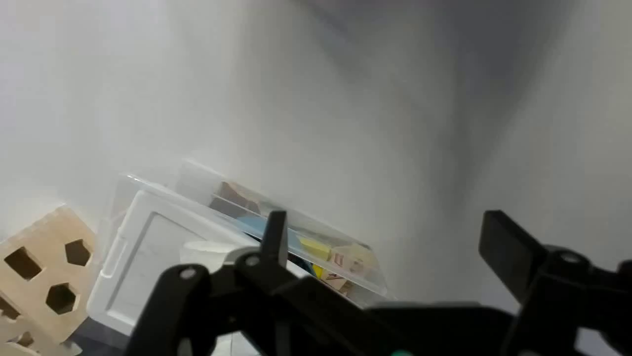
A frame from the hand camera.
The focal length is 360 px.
Seen from the camera, the spot at (196, 34) lies at a depth of 40.9 cm.
From the lens, the toy box seen at (42, 269) is about 46.3 cm away.
For the spot at (426, 241) versus the spot at (531, 71), the deeper object is the spot at (426, 241).
Straight-line distance, the toy box seen at (42, 269) to the spot at (531, 71): 62.2 cm.
Going straight from the spot at (346, 260) to the spot at (330, 91) covers 21.9 cm.
The spot at (394, 108) has a depth from the camera of 41.2 cm.
distance from the spot at (196, 34) to the spot at (394, 108) is roughly 23.9 cm
Along the camera's viewing axis, the spot at (330, 91) is 41.4 cm out.
